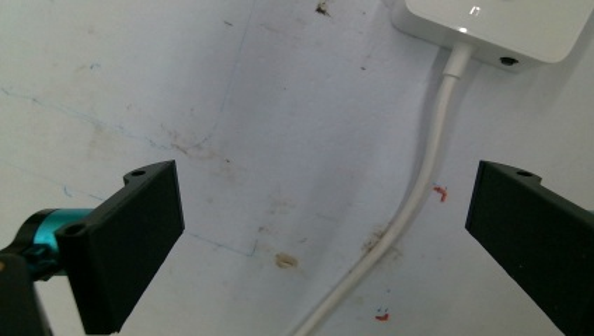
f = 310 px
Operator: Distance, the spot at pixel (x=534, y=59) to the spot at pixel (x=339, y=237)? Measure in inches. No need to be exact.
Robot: approximately 6 inches
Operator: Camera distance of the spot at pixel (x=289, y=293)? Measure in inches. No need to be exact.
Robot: approximately 9 inches
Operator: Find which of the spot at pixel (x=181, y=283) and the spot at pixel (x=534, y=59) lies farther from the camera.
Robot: the spot at pixel (x=181, y=283)
